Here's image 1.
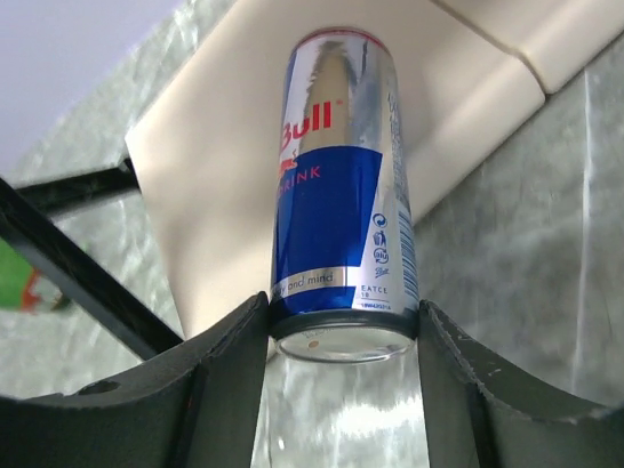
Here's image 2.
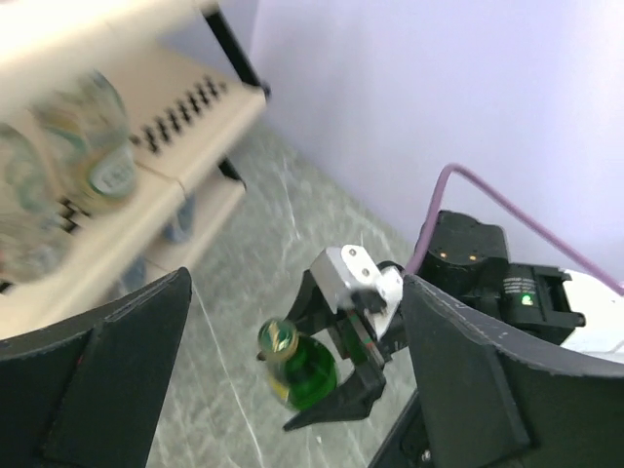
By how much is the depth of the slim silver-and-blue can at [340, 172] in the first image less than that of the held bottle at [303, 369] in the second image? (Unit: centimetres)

16.0 centimeters.

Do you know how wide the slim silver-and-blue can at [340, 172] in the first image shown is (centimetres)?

4.8 centimeters.

